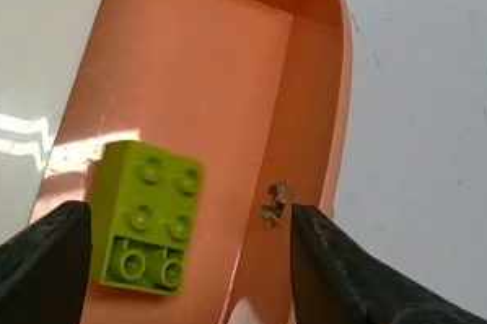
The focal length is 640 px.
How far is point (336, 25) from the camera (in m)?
0.22
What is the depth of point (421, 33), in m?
0.52
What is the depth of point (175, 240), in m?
0.22
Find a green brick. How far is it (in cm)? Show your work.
Position in the image: (145, 188)
Endpoints: (127, 287), (153, 148)
Size in pixels = √((153 - 127)² + (287 - 148)²) = 141 px
Actual size ≈ 4.8 cm
Depth = focal length · actual size / size in pixels = 640 · 4.8 / 141 = 21.8 cm
